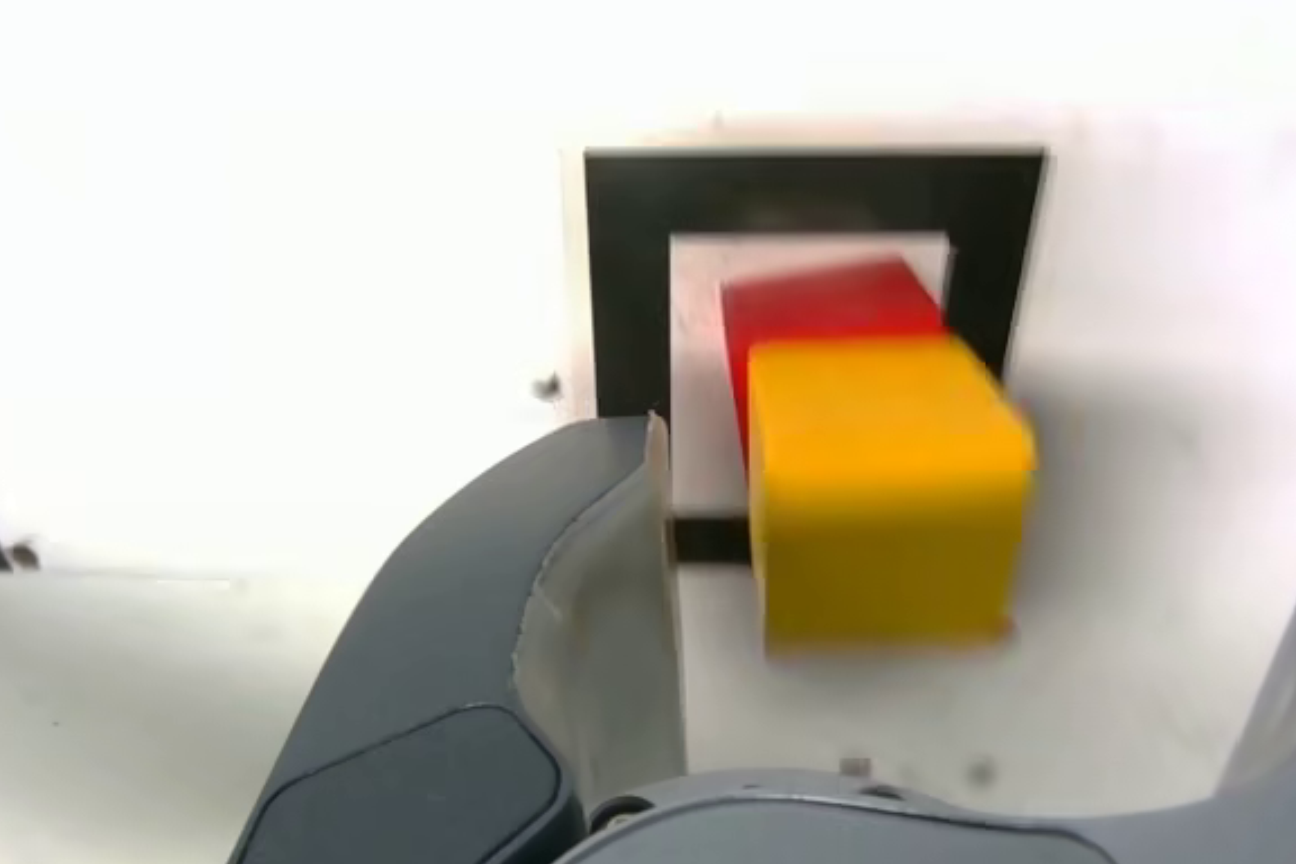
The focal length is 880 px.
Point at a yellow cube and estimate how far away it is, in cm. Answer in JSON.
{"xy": [894, 460], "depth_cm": 13.3}
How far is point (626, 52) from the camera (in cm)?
17.5
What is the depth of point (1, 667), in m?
0.266
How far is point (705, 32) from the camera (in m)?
0.173
